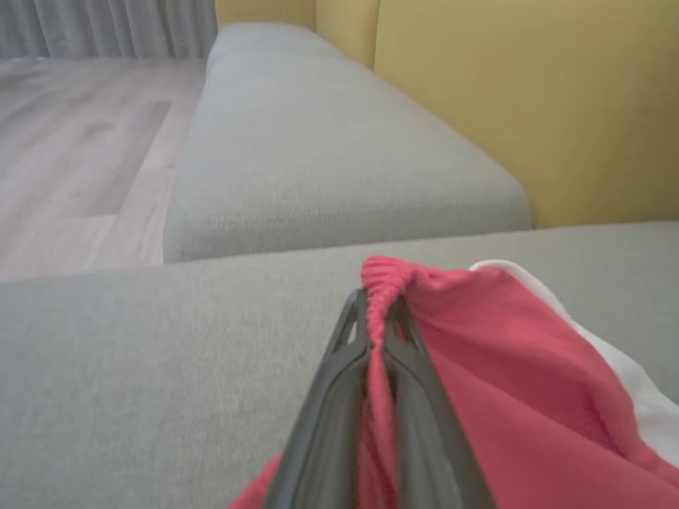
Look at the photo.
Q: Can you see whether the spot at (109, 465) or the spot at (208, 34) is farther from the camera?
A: the spot at (208, 34)
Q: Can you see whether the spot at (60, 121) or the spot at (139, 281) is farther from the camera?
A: the spot at (60, 121)
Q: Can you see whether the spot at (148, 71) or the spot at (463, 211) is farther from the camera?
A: the spot at (148, 71)
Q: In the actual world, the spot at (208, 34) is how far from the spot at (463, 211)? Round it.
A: 3.34 metres
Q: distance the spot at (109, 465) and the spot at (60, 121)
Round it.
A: 2.03 metres
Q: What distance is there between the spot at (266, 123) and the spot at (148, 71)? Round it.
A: 2.57 metres
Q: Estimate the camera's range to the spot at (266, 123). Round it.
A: 0.62 metres
